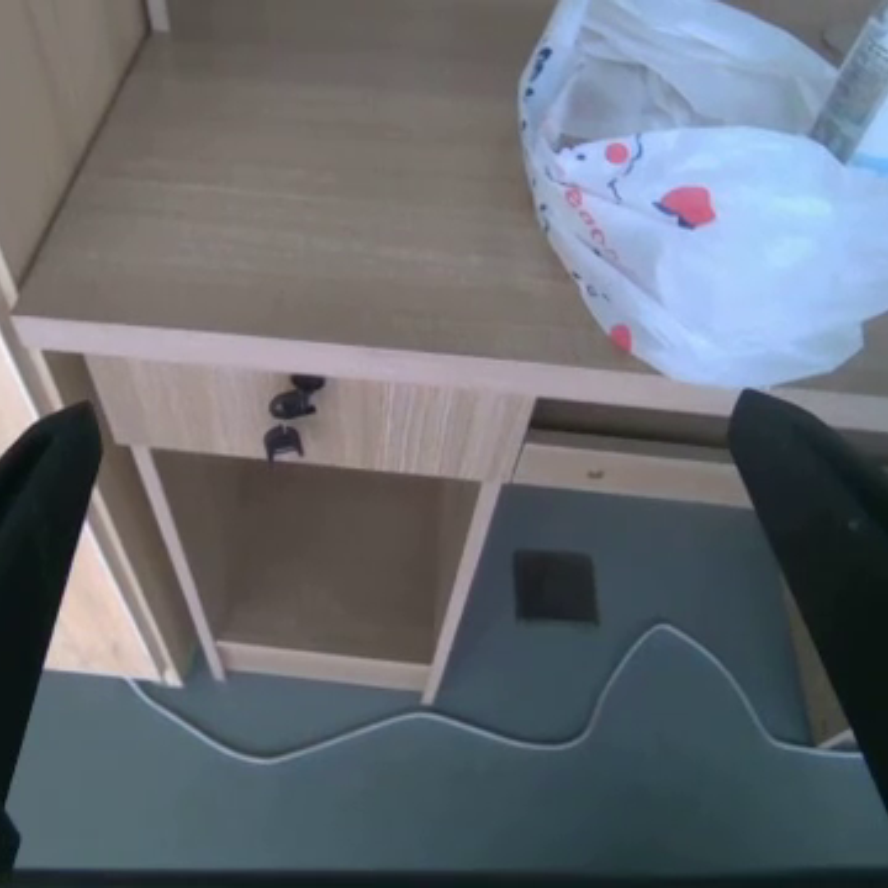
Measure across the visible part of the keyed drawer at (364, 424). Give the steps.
Physical size ≈ 28.1 cm
Edge pixels: (103, 398), (518, 440)
Apparent size = √((518 - 103)² + (440 - 398)²) = 417 px
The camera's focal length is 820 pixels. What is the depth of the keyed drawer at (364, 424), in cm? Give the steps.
Distance from the camera = focal length · physical size / apparent size = 820 · 28.1 / 417 = 55.3 cm
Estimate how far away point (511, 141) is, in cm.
58.2
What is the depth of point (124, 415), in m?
0.568
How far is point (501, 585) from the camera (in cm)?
112.6
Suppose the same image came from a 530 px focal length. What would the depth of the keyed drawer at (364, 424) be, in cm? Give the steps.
Distance from the camera = focal length · physical size / apparent size = 530 · 28.1 / 417 = 35.7 cm
